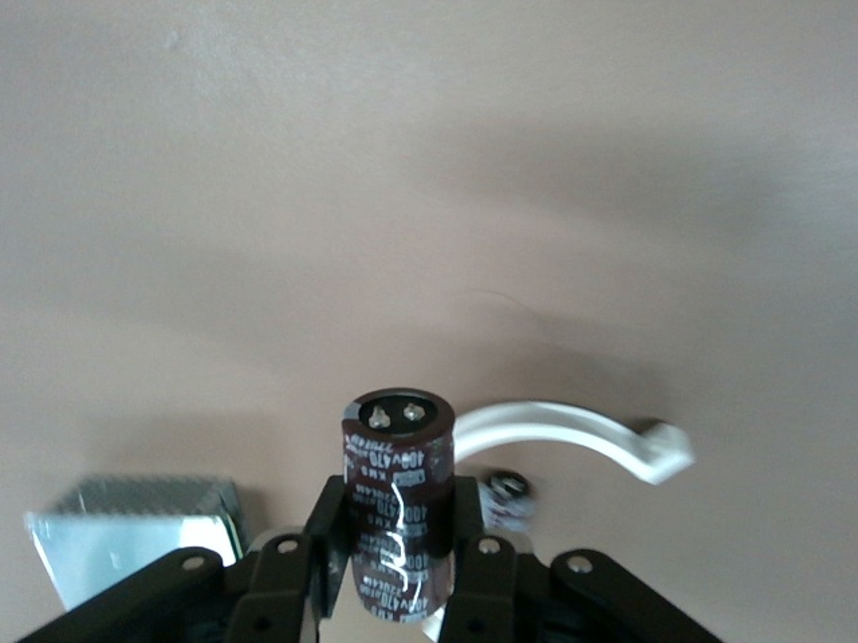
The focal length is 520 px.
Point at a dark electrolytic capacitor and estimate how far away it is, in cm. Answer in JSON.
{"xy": [398, 503], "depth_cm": 13.2}
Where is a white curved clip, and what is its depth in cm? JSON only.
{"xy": [577, 433], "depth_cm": 26.1}
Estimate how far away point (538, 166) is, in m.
0.241
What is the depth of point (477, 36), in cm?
22.5
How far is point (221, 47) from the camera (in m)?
0.238
